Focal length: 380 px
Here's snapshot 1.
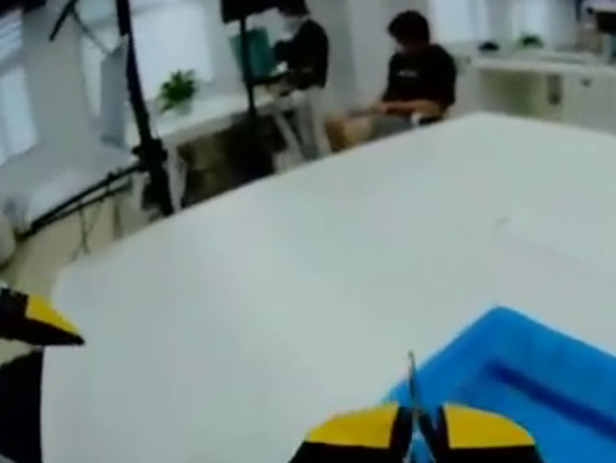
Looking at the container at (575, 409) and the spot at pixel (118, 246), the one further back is the spot at pixel (118, 246).
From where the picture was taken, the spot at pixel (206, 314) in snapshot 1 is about 42.0 cm away.
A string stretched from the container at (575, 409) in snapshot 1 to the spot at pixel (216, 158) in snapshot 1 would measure 283.0 cm.
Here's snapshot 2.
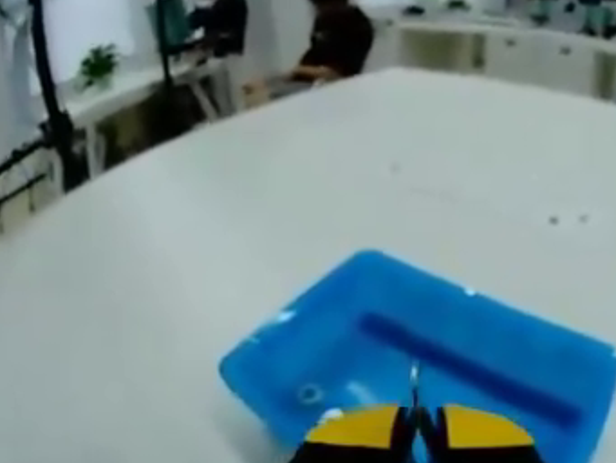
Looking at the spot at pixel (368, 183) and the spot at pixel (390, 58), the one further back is the spot at pixel (390, 58).
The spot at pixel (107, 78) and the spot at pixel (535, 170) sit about 309.2 cm from each other.
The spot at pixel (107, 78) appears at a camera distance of 256.8 cm.
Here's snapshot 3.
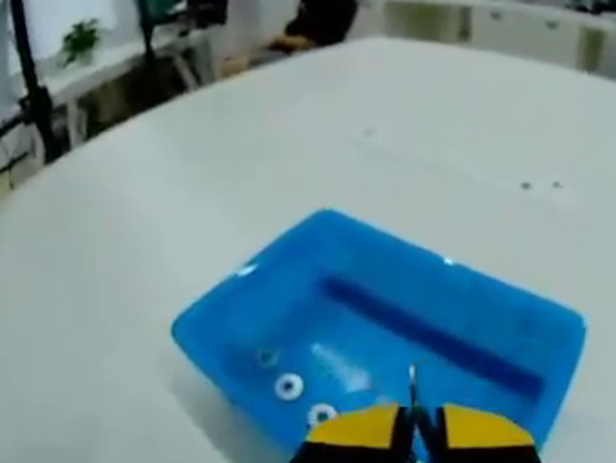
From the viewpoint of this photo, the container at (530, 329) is 15.9 cm away.
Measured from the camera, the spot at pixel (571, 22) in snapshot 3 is 157.1 cm away.
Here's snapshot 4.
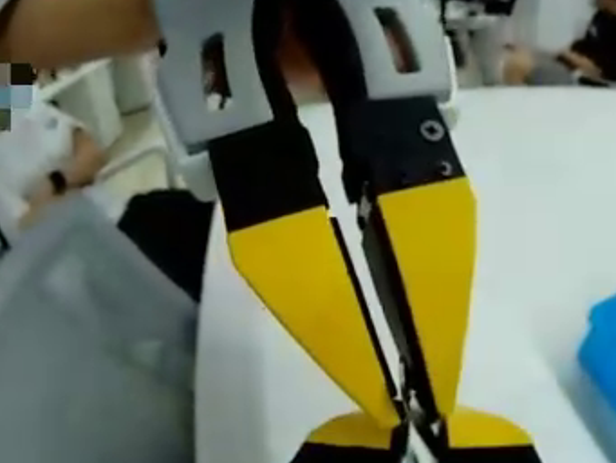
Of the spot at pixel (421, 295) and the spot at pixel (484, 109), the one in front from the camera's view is the spot at pixel (421, 295).
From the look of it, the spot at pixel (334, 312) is 8.1 cm from the camera.
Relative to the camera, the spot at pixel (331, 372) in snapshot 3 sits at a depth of 20.7 cm.
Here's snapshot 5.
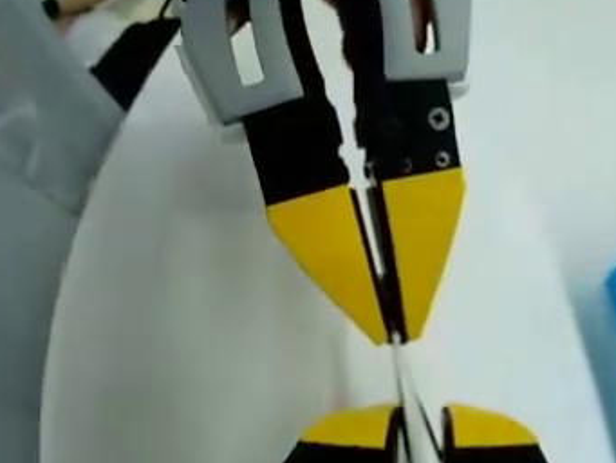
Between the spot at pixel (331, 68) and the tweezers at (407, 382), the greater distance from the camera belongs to the spot at pixel (331, 68).
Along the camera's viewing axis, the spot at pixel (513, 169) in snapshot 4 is 45.1 cm out.
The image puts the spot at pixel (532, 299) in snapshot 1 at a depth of 31.6 cm.
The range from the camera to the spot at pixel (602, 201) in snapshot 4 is 36.6 cm.
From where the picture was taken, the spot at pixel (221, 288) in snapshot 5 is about 17.5 cm away.
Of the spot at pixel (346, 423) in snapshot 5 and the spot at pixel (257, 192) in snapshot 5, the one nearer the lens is the spot at pixel (346, 423) in snapshot 5.
